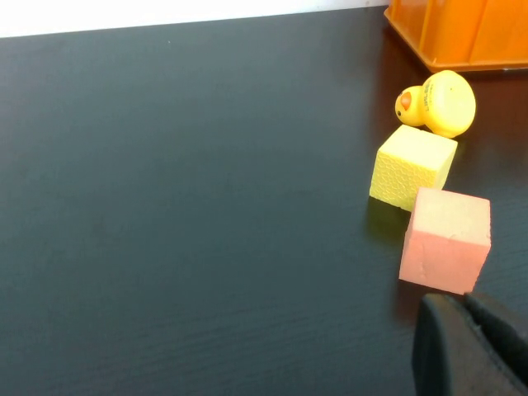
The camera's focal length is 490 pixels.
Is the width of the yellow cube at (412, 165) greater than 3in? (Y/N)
N.
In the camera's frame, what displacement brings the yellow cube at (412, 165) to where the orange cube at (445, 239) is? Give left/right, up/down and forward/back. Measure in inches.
Right by 0.1in, down by 1.4in and back by 1.7in.
